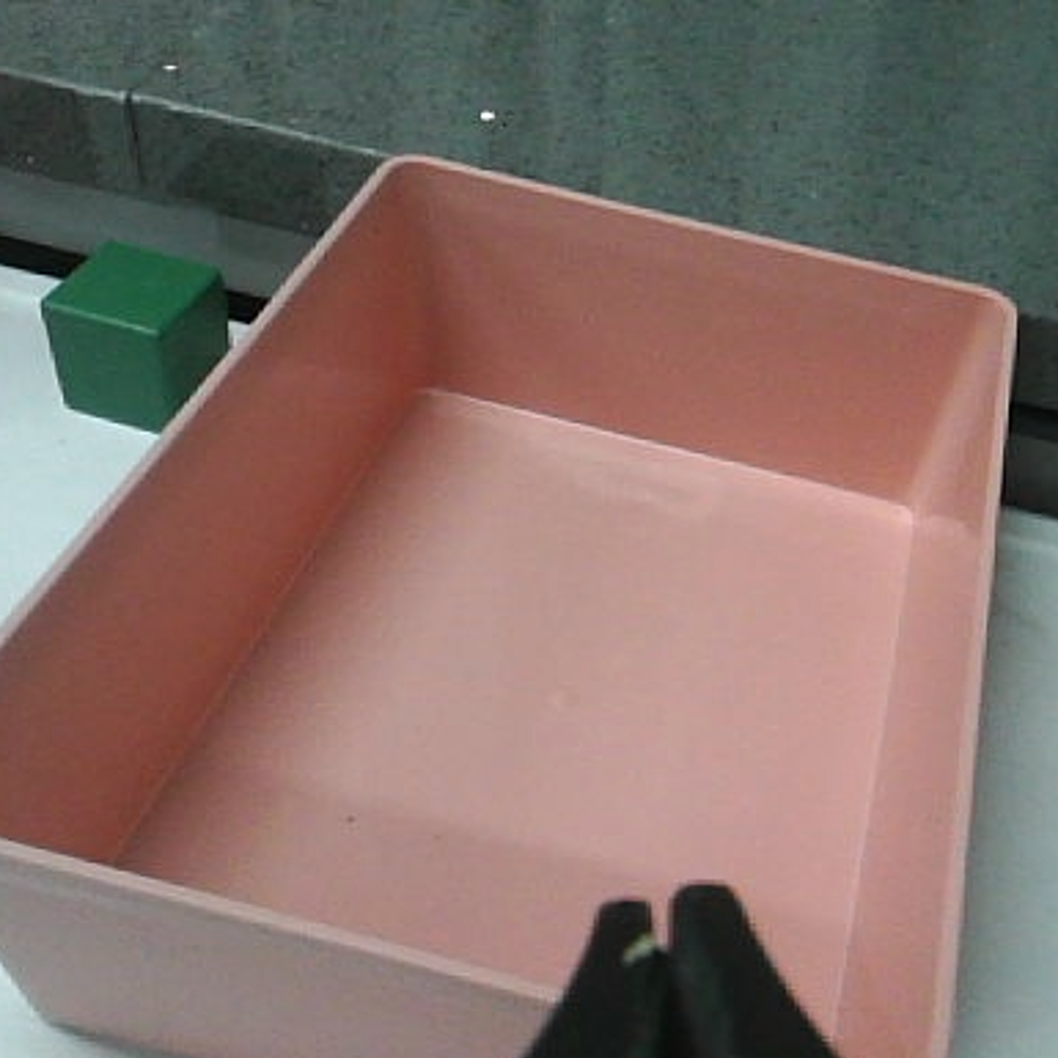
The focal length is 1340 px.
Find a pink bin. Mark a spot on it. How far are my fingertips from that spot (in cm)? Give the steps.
Where the fingertips would meet: pixel (686, 996), depth ≈ 11.7 cm
Pink bin: pixel (542, 583), depth ≈ 49.1 cm
Forward = object depth - fingertip depth = 49.1 - 11.7 = 37.4 cm
Right of the fingertips ≈ -5.0 cm
Down from the fingertips ≈ -4.9 cm
Distance = √(forward² + right² + down²) = √(37.4² + (-5.0)² + (-4.9)²) = 38.0 cm
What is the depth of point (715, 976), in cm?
9.6
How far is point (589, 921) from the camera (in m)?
0.40
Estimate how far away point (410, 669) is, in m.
0.45
